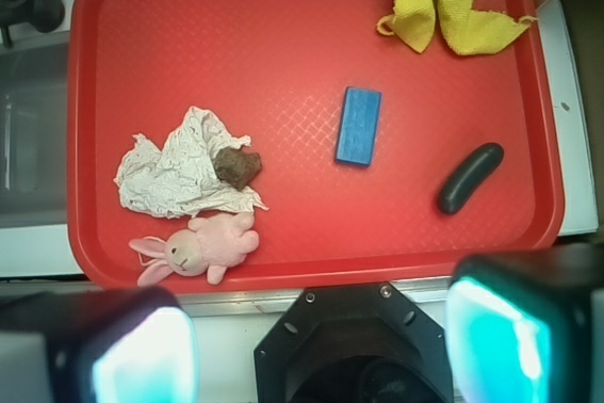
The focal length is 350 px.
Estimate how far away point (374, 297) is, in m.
0.266
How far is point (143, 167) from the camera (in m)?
0.282
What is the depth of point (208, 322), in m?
0.280
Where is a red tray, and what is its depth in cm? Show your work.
Pixel: (288, 18)
Endpoints: (68, 128), (548, 92)
Apparent size = sqrt((548 - 68)**2 + (128 - 92)**2) = 481 px
Real size ~ 40.3 cm
Distance from the camera = focal length * real size / apparent size = 350 * 40.3 / 481 = 29.3 cm
